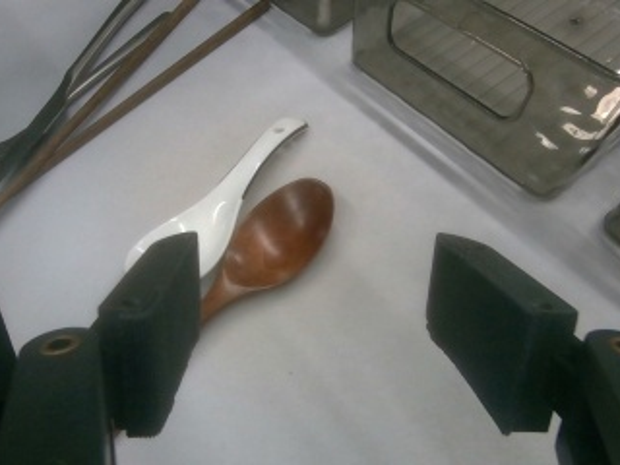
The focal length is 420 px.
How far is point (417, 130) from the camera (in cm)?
24.3
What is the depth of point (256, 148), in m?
0.231
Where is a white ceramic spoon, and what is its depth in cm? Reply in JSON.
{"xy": [210, 217], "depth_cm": 21.4}
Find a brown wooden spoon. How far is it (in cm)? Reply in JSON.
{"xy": [278, 237], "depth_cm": 19.8}
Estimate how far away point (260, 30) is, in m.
0.304
